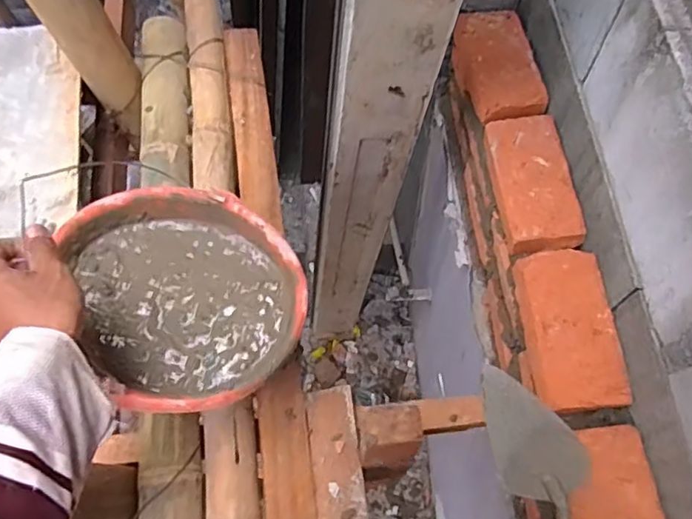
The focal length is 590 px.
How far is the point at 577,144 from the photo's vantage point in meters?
0.801

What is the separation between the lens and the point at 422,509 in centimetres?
206.2

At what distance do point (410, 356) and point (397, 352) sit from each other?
5.3 centimetres

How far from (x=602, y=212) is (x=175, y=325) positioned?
0.537m

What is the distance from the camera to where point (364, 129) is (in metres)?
0.902

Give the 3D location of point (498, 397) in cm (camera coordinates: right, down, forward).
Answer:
(12.4, 11.0, 46.7)

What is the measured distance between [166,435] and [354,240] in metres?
0.671

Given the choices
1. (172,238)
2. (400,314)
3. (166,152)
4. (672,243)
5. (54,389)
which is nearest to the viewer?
(54,389)

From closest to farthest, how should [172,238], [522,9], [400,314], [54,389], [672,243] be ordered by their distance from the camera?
[54,389] → [672,243] → [172,238] → [522,9] → [400,314]

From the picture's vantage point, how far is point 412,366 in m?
2.270

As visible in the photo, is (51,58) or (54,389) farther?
(51,58)

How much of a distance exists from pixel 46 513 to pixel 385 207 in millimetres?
855

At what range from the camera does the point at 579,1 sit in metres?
0.760

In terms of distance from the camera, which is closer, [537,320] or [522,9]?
[537,320]

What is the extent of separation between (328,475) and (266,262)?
0.265 meters

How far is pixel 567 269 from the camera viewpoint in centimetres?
74.6

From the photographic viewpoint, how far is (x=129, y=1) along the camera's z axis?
118.7 centimetres

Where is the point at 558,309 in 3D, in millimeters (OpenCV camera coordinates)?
(272, 63, 729)

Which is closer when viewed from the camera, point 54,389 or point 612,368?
point 54,389

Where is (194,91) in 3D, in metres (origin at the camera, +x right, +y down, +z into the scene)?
(-0.231, -0.260, 0.926)

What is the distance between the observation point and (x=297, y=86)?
6.130ft

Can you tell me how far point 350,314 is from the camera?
1814 mm

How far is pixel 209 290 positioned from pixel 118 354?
10.6 cm
